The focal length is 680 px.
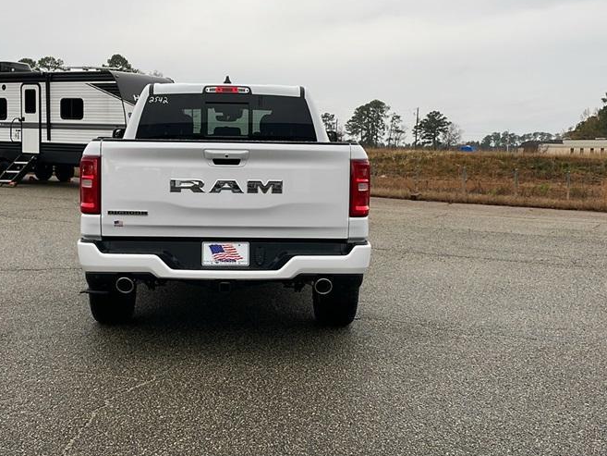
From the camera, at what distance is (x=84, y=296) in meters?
6.48

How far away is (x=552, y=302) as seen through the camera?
22.9 ft

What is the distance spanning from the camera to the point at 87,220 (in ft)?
15.4

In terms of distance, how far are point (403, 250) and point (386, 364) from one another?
5.43 m

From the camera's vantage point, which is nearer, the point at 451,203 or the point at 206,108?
the point at 206,108

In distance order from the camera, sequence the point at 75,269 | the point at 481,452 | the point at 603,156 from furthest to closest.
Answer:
the point at 603,156
the point at 75,269
the point at 481,452

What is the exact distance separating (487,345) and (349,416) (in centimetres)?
192

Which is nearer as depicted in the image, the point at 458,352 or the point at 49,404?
the point at 49,404

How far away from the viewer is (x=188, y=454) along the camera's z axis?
10.9ft

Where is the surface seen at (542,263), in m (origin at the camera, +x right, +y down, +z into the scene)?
(3.22, 0.47, 9.43)

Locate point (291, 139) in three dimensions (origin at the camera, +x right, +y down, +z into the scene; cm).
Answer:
(-12, -85, 652)

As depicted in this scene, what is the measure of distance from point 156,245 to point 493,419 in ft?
8.10

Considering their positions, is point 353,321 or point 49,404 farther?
point 353,321

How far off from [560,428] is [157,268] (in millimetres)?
2704

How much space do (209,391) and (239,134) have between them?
3173mm

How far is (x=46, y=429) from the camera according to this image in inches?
139

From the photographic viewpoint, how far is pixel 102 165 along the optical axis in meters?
4.66

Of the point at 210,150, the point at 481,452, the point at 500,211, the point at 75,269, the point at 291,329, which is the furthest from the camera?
the point at 500,211

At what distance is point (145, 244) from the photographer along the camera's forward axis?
15.6 feet

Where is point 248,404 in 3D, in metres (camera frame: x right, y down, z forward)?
(-0.32, 1.04, 4.00)

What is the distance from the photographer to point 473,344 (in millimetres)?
5400

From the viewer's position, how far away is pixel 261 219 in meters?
4.80

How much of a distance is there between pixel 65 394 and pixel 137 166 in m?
1.59
